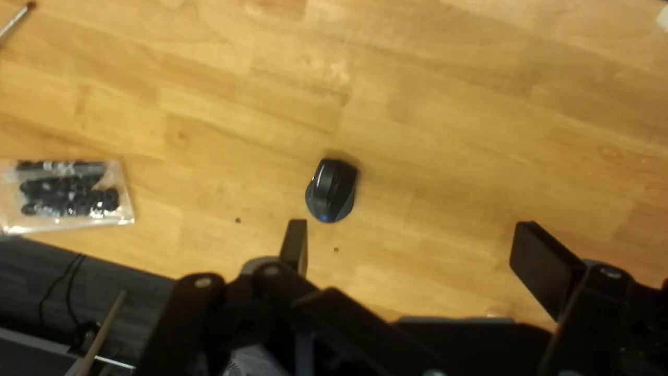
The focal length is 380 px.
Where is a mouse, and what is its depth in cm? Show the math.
Location: (330, 189)
Edge pixels: (326, 222), (335, 159)
Apparent span = √((335 - 326)² + (222 - 159)²) = 64 px
Physical span ≈ 9.1 cm
Depth = focal length × physical span / apparent span = 380 × 9.1 / 64 = 54.0 cm
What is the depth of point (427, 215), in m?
0.56
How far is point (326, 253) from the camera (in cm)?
60.6
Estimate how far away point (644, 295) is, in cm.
11.2
